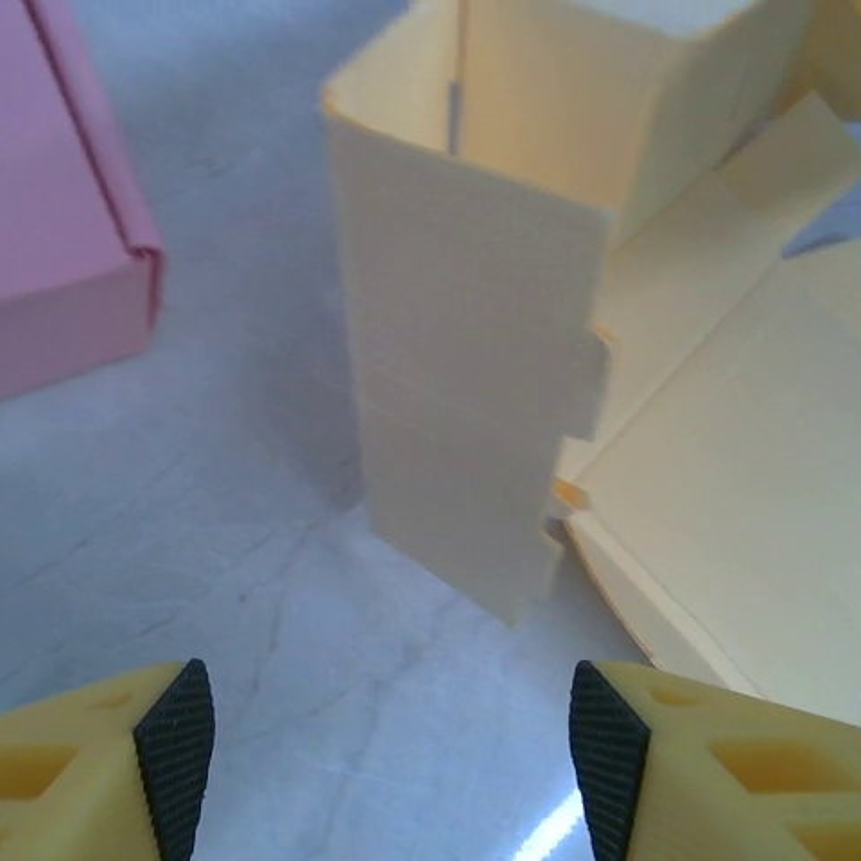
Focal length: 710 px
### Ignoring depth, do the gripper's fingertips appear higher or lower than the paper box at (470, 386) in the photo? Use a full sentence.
In the photo, the gripper's fingertips appear lower than the paper box at (470, 386).

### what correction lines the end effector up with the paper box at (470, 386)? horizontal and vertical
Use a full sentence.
To line the gripper up with the paper box at (470, 386), it should move 0.012 meters right and 0.033 meters up.

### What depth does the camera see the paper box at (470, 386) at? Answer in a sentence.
The distance between the camera and the paper box at (470, 386) comes out to 0.103 meters.

